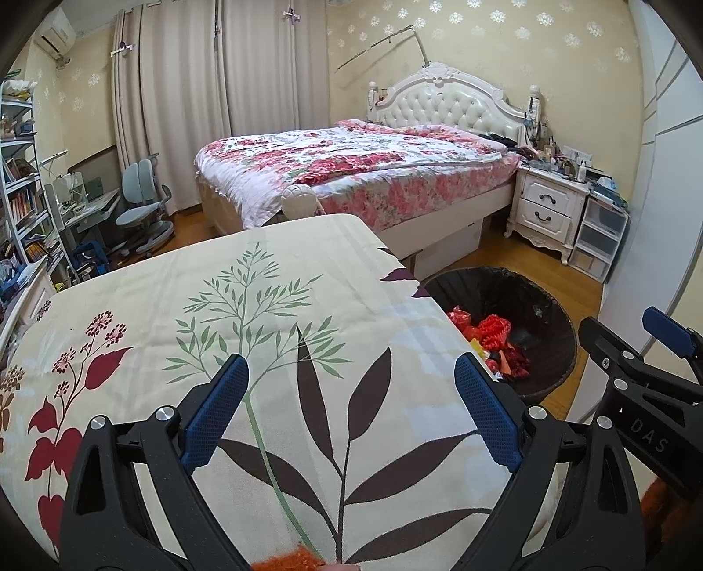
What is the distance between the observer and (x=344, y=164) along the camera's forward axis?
32.30 inches

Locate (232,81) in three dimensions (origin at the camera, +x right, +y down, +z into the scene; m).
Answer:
(-1.252, -2.098, 2.032)

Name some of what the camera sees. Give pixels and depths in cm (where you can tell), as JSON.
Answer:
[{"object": "floral tablecloth", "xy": [273, 316], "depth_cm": 27.1}, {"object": "bin", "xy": [558, 320], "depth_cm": 35.0}, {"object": "orange fuzzy scrap", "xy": [288, 562]}]

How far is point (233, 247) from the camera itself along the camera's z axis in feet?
1.322

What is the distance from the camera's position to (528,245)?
165.7 centimetres

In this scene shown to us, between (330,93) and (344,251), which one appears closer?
(344,251)

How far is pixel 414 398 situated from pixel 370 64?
3439 mm

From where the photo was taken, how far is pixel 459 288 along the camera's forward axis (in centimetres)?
44.6

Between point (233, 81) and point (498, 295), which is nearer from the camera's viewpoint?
point (498, 295)

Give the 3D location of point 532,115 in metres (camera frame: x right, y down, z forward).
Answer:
(1.361, -1.274, 1.414)

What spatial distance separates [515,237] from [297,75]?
286.6 cm

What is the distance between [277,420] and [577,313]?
1557 millimetres

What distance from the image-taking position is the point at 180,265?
0.367 m

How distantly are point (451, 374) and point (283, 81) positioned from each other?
3313 mm

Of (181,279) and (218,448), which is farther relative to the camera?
(181,279)

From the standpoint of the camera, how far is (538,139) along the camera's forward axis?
150.5 centimetres

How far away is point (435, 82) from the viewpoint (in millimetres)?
1927

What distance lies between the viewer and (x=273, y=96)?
2.405m
